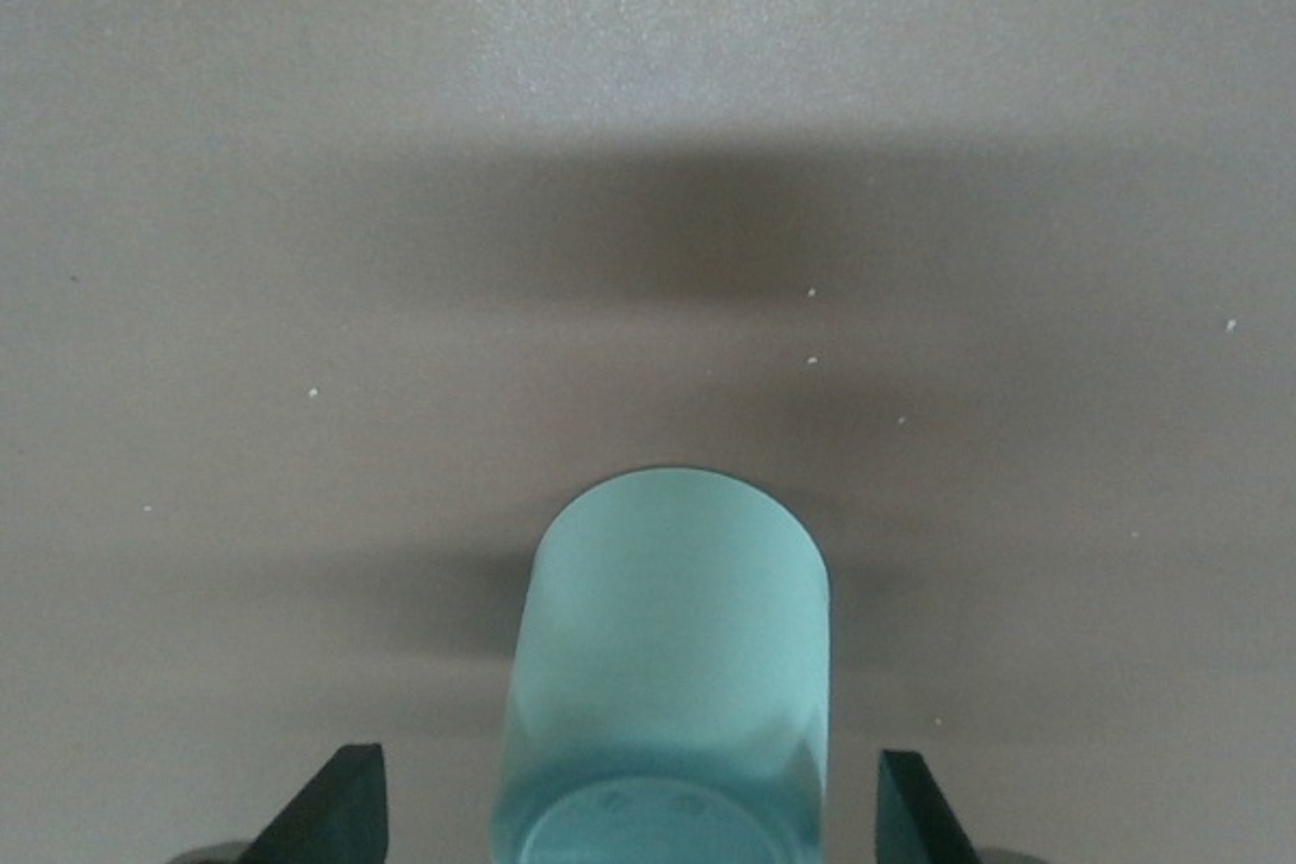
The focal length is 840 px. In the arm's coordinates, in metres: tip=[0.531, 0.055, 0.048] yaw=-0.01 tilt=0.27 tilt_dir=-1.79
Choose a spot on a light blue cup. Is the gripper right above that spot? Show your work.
Light blue cup: pixel (658, 806)
Where the gripper would land: (640, 770)
Gap right in the image ~ 0.007 m
Gap up in the image ~ 0.020 m, after correcting for the viewing angle (in raw pixels, the point is below the landing spot)
Image right, in the arm's axes = (cos(yaw), sin(yaw)) = (cos(-0.01), sin(-0.01)) = (1.000, -0.010)
Image up, in the arm's axes = (-sin(yaw), cos(yaw)) = (0.010, 1.000)
Move = gap right * image right + gap up * image up = 0.007 * (1.000, -0.010) + 0.020 * (0.010, 1.000) = (0.007, 0.020) m
Goal = tip + move = (0.531, 0.055) + (0.007, 0.020) = (0.538, 0.075) m
Length of the move = sqrt(0.007**2 + 0.020**2) = 0.021 m
Lined up (within 0.02 m)? 0.021 >= 0.02, so no
